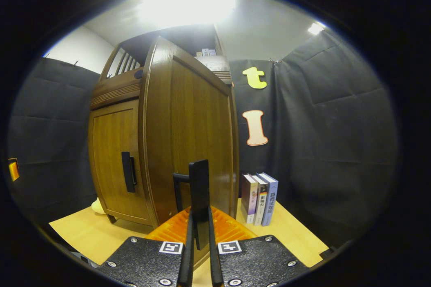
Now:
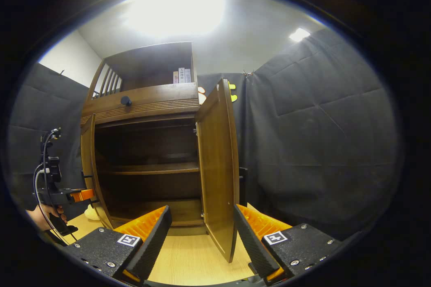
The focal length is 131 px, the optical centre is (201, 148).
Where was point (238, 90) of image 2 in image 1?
[267, 77]
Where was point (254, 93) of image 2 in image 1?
[284, 80]
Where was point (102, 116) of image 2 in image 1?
[114, 94]
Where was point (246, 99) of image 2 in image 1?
[277, 86]
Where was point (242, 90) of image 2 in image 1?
[271, 77]
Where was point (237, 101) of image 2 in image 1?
[267, 88]
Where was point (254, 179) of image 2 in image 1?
[285, 175]
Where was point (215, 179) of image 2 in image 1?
moved
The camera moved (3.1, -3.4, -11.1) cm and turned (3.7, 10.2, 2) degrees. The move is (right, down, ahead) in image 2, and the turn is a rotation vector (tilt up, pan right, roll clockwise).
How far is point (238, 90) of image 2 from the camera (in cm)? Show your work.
Match in image 1: (267, 77)
Lens distortion: too large to triangulate
Depth ≈ 123.3 cm
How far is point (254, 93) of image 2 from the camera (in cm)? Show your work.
Match in image 1: (284, 80)
Lens distortion: too large to triangulate
Depth ≈ 106.7 cm
